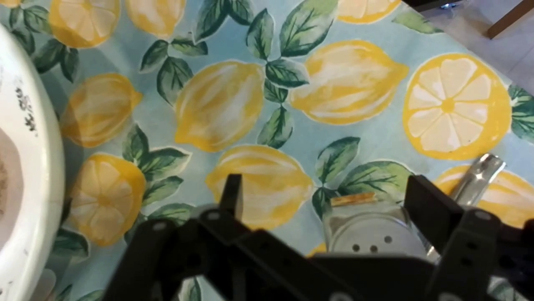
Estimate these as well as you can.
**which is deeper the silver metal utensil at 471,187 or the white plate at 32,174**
white plate

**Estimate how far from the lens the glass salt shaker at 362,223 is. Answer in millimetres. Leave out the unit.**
131

